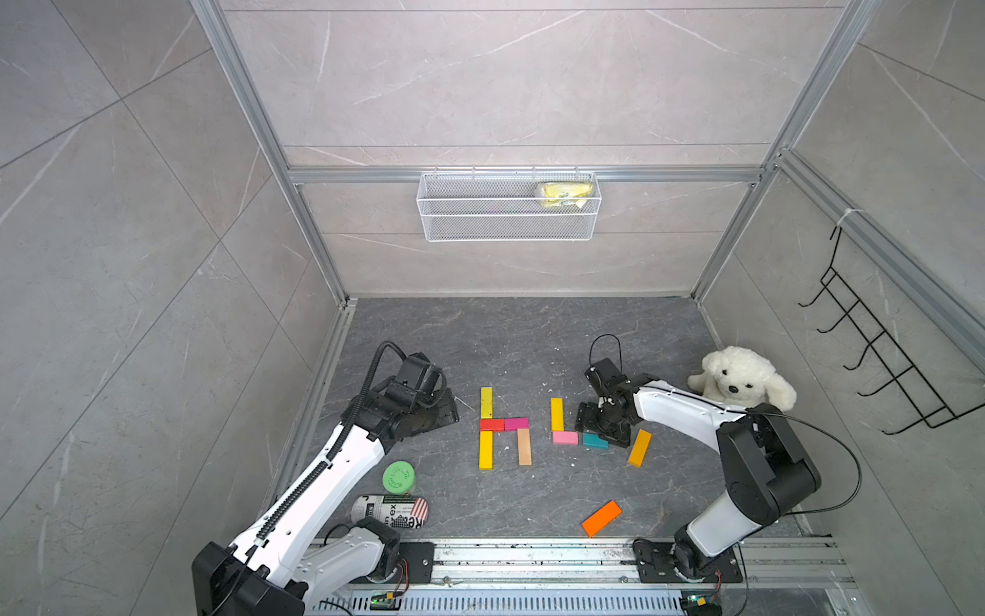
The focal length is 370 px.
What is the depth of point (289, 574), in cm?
40.9
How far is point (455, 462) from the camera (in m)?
0.89
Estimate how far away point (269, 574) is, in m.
0.39
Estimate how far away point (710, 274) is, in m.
1.19
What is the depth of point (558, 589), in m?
0.73
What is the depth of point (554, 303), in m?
1.22
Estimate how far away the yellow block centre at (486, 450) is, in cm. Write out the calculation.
Physical size ≈ 8.8 cm
Endpoints: (486, 431), (486, 470)
Size in the image = 470 - 431 = 39 px
Distance = focal length × physical size / size in the image = 370 × 8.8 / 39 = 83.5 cm
